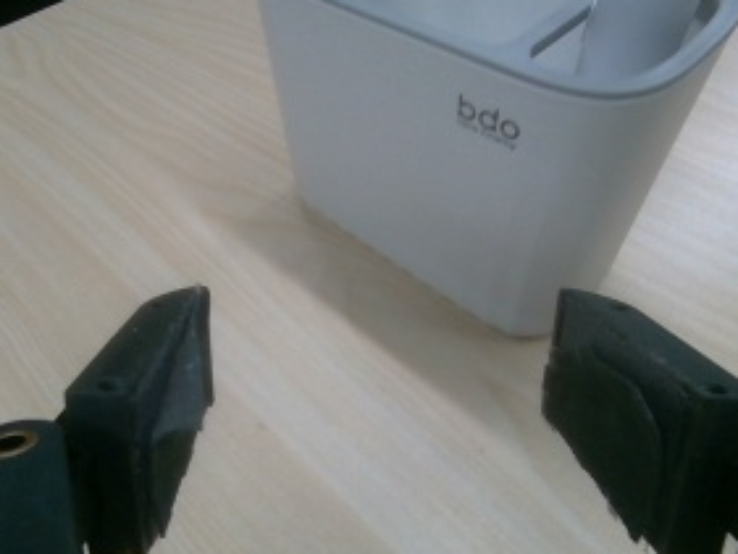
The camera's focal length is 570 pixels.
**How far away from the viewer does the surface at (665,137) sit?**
Approximately 16.9 centimetres.

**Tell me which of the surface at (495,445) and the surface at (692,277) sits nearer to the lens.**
The surface at (495,445).

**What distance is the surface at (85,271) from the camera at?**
Approximately 25.6 centimetres.

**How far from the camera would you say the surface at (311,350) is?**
Approximately 22.7 centimetres.

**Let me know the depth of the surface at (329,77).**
Approximately 19.8 centimetres.

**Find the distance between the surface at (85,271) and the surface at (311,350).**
Approximately 11.6 centimetres.

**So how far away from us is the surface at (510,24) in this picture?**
Approximately 22.2 centimetres.

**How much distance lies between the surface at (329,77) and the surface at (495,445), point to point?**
Approximately 14.1 centimetres.

